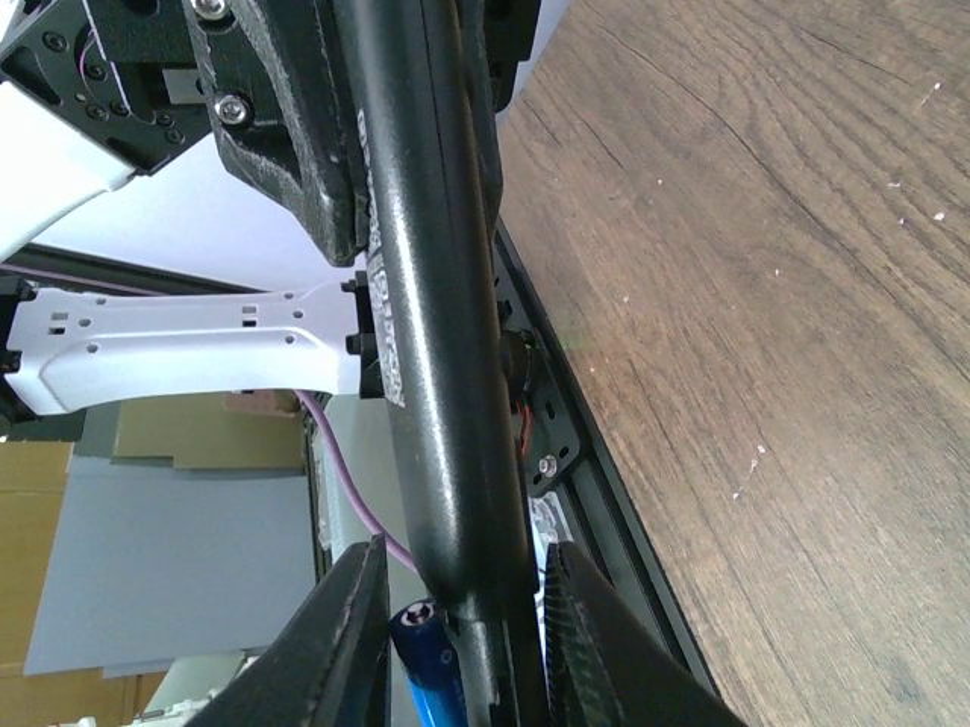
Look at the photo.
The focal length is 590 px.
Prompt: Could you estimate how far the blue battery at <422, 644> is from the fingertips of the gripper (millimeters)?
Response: 16 mm

